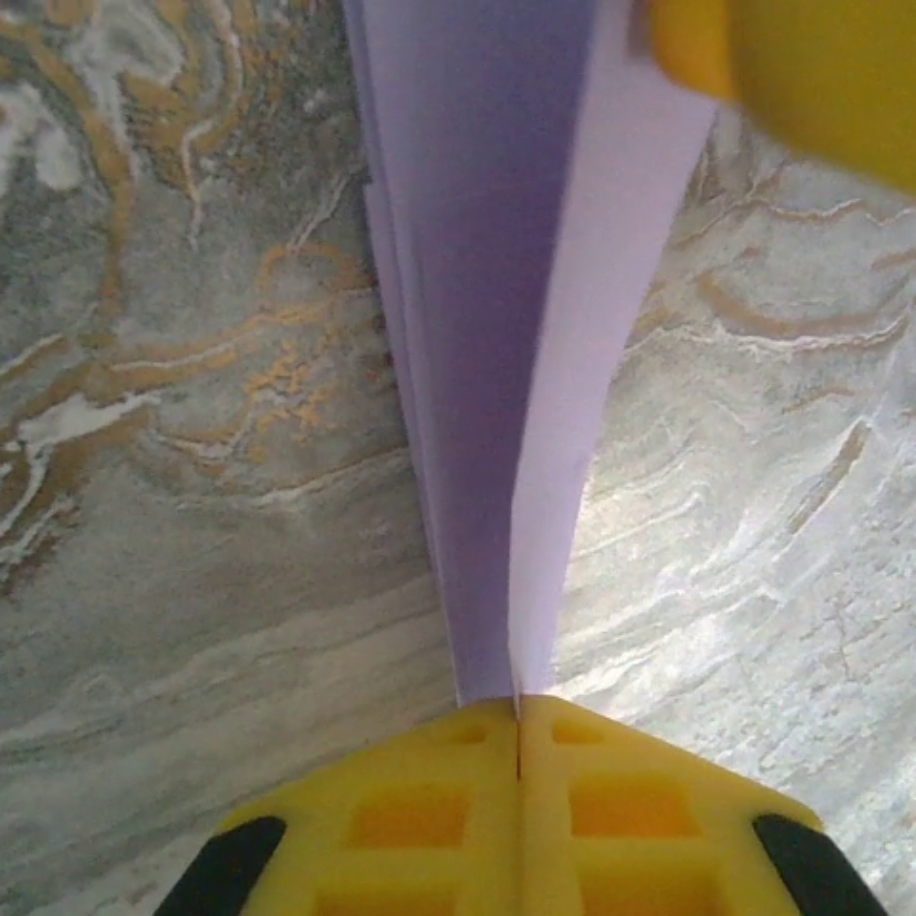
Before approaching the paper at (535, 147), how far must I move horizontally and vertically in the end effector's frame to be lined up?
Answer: Right by 0.002 meters, up by 0.067 meters.
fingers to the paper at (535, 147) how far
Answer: About 0.069 meters.
